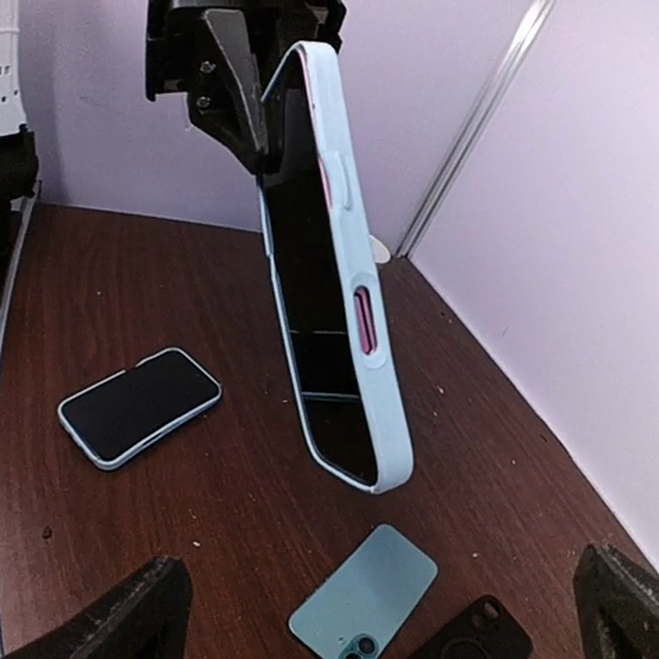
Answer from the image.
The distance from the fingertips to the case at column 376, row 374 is 5.8 centimeters.
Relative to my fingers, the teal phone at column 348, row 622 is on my left.
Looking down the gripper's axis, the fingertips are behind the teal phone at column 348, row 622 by 13.3 centimeters.
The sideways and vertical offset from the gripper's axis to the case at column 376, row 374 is 0.2 centimeters left and 2.3 centimeters up.
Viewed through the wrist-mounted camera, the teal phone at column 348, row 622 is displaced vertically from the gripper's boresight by 24.0 centimeters down.
